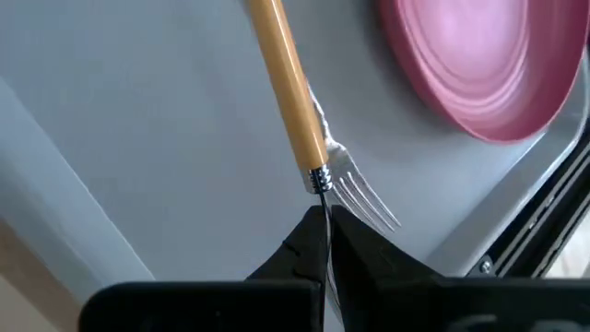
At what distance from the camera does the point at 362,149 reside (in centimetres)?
19.7

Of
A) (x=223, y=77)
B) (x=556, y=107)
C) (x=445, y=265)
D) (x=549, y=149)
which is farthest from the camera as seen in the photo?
(x=549, y=149)

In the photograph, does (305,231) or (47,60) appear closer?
(305,231)

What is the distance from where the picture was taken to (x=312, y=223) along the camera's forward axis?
0.087 meters

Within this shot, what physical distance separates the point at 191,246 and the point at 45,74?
95mm

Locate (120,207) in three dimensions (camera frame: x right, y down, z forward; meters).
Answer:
(-0.080, 0.018, 0.132)

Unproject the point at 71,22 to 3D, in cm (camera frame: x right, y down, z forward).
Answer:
(-9.2, -5.8, 11.9)

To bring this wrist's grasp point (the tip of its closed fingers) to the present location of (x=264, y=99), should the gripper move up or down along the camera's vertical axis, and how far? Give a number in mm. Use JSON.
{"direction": "up", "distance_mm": 55}

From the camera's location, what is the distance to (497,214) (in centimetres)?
25.3

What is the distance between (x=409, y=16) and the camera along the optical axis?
200mm

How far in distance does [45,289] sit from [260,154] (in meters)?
0.110

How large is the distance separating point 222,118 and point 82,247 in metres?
0.081

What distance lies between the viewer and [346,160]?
190mm

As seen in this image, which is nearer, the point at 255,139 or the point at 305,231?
the point at 305,231

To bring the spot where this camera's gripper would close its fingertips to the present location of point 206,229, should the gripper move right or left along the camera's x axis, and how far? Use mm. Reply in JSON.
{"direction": "left", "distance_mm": 58}

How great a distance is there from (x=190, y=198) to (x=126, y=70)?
64 mm

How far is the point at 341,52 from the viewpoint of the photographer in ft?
0.602

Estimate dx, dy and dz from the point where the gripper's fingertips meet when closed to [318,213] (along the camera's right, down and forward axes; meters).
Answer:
(-0.004, -0.004, -0.014)

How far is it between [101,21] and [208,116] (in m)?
0.058

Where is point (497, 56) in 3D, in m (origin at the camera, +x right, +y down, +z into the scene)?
(0.168, -0.094, 0.250)

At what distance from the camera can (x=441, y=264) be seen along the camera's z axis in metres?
0.231

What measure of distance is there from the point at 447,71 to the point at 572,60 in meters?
0.144

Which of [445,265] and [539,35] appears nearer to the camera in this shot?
[445,265]

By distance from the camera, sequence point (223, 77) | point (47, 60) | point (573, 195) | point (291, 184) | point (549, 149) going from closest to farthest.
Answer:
point (47, 60), point (223, 77), point (291, 184), point (549, 149), point (573, 195)

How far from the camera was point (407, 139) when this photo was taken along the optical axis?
21.6 centimetres

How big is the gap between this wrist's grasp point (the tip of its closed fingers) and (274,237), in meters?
0.069

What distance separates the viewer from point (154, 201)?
139 millimetres
